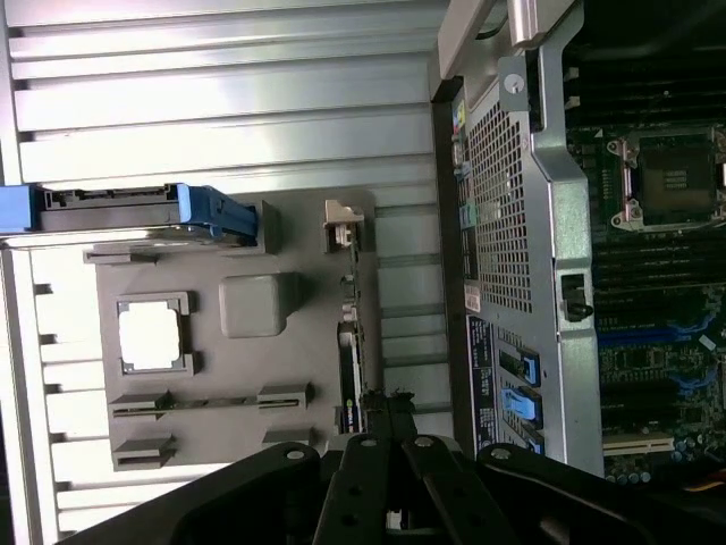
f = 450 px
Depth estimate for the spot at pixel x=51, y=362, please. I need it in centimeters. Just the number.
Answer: 35.9
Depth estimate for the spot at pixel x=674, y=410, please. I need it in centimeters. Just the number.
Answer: 34.1
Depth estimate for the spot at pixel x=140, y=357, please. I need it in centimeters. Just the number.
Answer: 33.6
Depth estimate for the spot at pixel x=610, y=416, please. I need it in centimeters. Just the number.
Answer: 34.2
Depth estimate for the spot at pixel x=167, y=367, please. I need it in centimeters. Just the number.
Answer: 33.9
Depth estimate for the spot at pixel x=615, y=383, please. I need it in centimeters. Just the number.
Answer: 34.2
